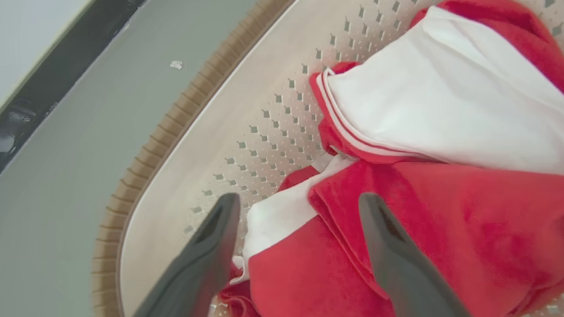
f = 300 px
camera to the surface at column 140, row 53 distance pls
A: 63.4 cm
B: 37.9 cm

B: 37.9 cm

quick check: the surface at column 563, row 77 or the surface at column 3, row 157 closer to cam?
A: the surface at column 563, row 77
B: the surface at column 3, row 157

A: the surface at column 563, row 77

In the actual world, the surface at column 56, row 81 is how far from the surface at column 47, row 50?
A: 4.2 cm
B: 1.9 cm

A: 4.2 cm

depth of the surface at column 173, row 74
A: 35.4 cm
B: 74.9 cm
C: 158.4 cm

A: 35.4 cm

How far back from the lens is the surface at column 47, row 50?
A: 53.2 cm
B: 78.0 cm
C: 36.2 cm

C: 36.2 cm

